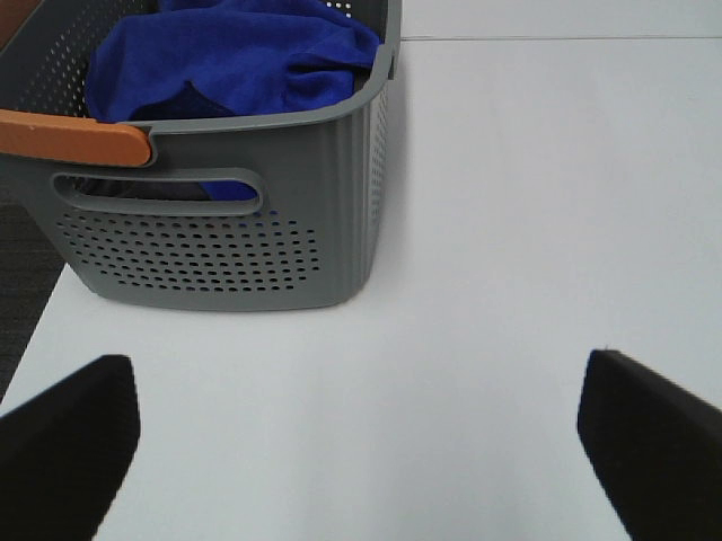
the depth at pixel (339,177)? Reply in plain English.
The depth is 320 mm.

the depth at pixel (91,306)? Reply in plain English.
The depth is 436 mm.

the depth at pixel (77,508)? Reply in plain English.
The depth is 96 mm.

